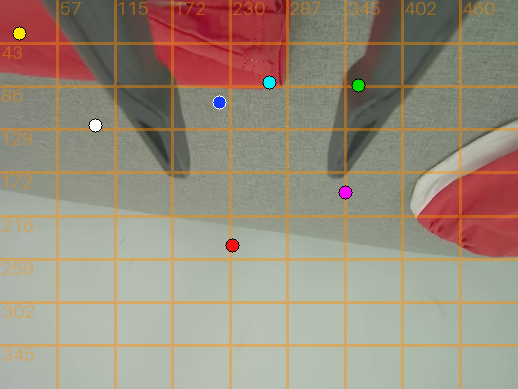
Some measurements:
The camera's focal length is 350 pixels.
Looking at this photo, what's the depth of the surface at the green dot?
That's 7.9 centimeters.

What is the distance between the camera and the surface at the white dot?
Roughly 31.7 centimeters.

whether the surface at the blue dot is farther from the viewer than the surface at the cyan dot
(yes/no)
Yes

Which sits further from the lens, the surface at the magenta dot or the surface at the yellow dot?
Probably the surface at the magenta dot.

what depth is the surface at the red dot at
Its depth is about 64.6 centimeters.

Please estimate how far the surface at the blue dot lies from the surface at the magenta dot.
Close to 15.1 centimeters.

